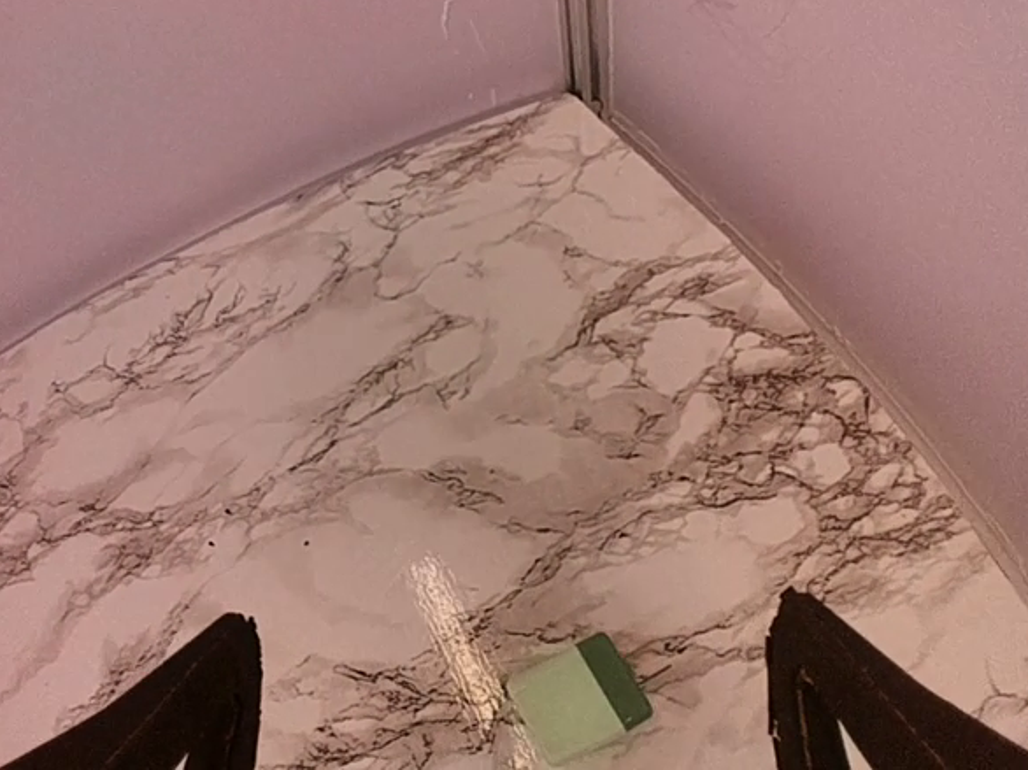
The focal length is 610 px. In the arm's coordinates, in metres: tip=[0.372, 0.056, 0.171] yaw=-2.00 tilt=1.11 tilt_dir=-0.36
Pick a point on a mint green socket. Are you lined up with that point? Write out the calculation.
Mint green socket: at (578, 700)
Where the gripper would land if it went straight down: (551, 700)
Offset right in the picture ≈ 0.010 m
Offset up in the picture ≈ -0.001 m
Picture right, in the arm's axes = (cos(yaw), sin(yaw)) = (cos(-2.00), sin(-2.00)) = (-0.416, -0.909)
Picture up, in the arm's axes = (-sin(yaw), cos(yaw)) = (0.909, -0.416)
Move = offset right × picture right + offset up × picture up = 0.010 × (-0.416, -0.909) + (-0.001) × (0.909, -0.416) = (-0.005, -0.009) m
New position = tip + move = (0.372, 0.056) + (-0.005, -0.009) = (0.367, 0.047) m
Length of the move = √((-0.005)² + (-0.009)²) = 0.010 m
Lined up (within 0.02 m)? 0.010 < 0.02, so yes
